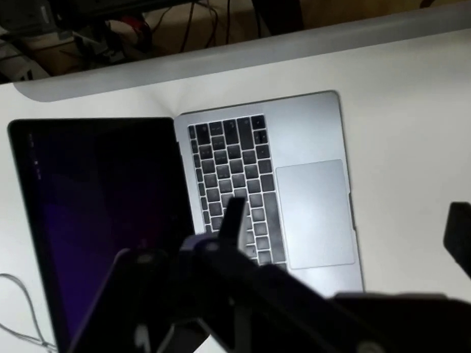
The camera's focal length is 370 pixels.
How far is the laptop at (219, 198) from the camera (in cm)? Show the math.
Real span ≈ 33.9 cm
Opposite edges: (32, 237), (347, 173)
Span in the image = √((347 - 32)² + (237 - 173)²) = 321 px
Distance from the camera = focal length · real span / span in the image = 370 · 33.9 / 321 = 39.1 cm
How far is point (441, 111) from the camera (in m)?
0.457
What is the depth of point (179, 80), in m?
0.493
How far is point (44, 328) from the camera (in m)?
0.559
